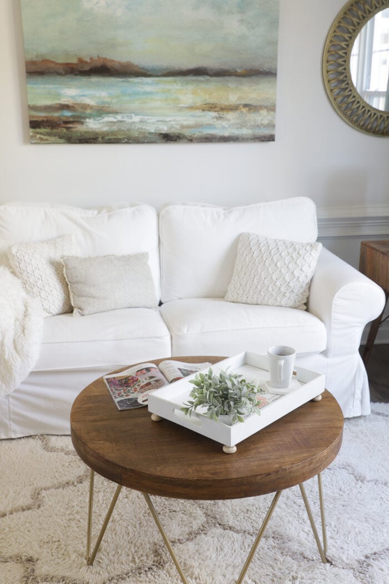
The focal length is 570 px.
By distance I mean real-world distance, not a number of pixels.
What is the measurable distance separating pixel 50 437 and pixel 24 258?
795mm

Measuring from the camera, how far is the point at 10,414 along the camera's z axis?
7.88 ft

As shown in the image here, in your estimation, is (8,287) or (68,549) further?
(8,287)

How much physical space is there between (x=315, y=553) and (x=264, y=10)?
2603mm

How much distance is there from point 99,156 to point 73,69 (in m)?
0.45

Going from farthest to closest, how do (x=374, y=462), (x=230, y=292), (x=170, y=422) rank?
(x=230, y=292), (x=374, y=462), (x=170, y=422)

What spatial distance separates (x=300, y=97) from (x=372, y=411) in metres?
1.74

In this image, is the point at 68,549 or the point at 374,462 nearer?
the point at 68,549

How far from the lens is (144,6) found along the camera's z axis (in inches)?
114

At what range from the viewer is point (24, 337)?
2.28 metres

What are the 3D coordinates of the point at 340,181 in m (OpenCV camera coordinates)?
(0.86, -0.65, 3.35)

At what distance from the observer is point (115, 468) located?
141 cm

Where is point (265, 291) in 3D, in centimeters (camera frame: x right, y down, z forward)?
(33, 0, 269)

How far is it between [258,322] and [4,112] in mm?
1713

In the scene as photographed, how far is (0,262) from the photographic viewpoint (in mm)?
2645

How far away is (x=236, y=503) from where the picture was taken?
2.01m

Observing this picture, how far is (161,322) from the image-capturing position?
2.49 meters

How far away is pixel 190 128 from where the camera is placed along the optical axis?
122 inches

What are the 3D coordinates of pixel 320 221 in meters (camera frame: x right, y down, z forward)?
(0.74, -0.41, 3.35)

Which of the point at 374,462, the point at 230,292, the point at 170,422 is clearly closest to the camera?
the point at 170,422

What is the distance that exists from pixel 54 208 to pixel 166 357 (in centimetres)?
109

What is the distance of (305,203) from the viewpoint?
3016mm
